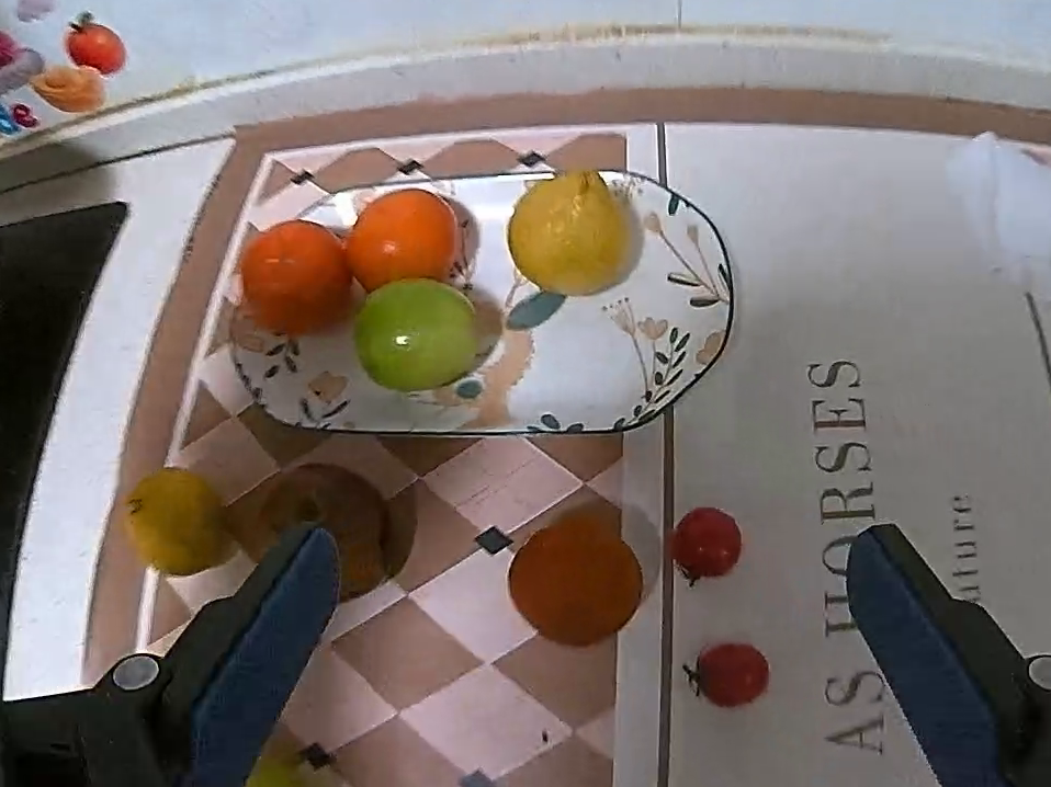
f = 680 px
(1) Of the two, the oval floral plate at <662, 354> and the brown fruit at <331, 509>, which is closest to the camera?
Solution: brown fruit
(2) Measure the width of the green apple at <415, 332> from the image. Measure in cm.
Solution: 6.0
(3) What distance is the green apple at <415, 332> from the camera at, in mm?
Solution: 304
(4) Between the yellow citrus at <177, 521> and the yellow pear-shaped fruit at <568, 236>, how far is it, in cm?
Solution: 23.7
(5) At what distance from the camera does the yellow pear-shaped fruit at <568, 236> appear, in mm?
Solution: 316
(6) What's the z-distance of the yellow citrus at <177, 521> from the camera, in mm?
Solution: 277
